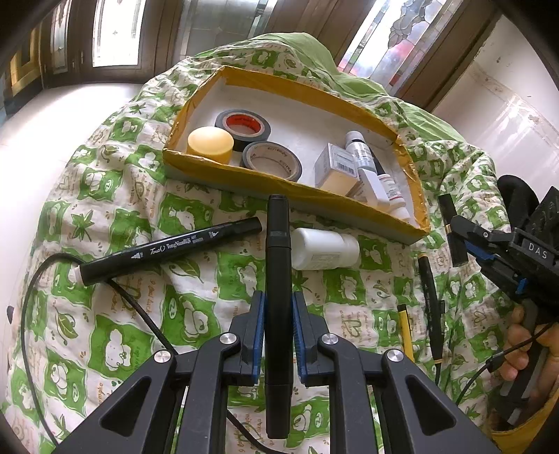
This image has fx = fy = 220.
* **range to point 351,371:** 6.1 cm
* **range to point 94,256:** 11.1 cm
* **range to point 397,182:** 28.0 cm
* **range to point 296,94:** 25.4 cm
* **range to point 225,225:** 15.3 cm
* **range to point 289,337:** 10.4 cm
